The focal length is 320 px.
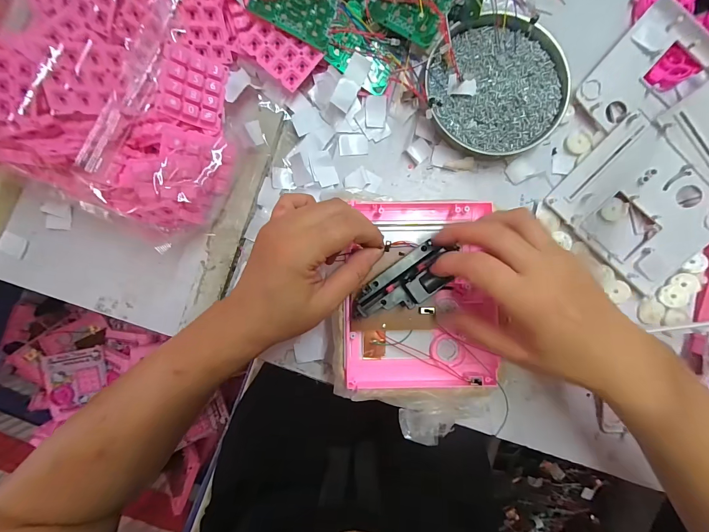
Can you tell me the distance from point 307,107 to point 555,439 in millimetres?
410

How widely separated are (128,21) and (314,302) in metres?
0.284

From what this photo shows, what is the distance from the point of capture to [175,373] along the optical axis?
0.728 feet

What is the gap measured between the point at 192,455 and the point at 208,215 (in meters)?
0.772

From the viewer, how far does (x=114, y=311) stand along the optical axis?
1.011ft

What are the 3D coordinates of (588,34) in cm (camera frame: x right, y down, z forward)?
(24.3, -24.0, 33.1)

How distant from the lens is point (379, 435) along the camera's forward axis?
1.203 ft

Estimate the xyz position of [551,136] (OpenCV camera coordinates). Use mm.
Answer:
(201, -132, 325)

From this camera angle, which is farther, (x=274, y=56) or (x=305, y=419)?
(x=305, y=419)

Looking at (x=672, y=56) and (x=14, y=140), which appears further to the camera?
(x=672, y=56)

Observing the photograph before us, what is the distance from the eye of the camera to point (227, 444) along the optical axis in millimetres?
410

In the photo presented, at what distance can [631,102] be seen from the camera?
31.6 centimetres

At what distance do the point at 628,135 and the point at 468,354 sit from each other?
26.1cm

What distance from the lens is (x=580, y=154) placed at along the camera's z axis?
12.69 inches

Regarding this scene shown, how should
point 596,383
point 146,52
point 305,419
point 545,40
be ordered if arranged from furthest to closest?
point 305,419, point 545,40, point 146,52, point 596,383

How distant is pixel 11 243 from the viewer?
31.3cm

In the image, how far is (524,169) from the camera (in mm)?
323

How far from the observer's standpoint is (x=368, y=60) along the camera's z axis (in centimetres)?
31.0

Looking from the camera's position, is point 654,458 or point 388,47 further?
point 388,47

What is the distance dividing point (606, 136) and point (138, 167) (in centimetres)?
42.1

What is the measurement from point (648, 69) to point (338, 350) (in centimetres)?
40.1

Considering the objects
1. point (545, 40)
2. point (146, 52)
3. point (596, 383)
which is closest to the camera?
point (596, 383)

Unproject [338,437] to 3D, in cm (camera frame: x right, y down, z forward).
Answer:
(-1.9, 19.7, 36.6)
